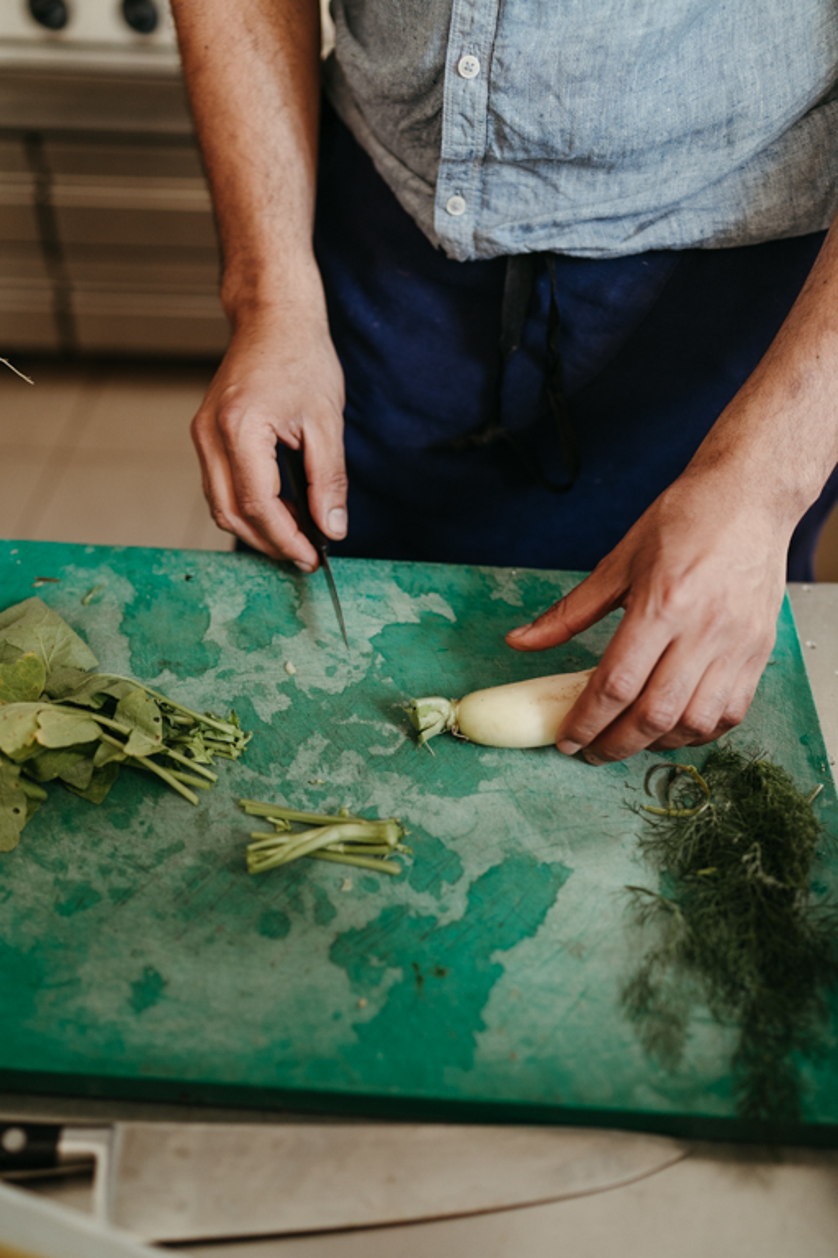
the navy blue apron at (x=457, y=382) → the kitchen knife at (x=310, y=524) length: 155 mm
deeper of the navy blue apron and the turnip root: the navy blue apron
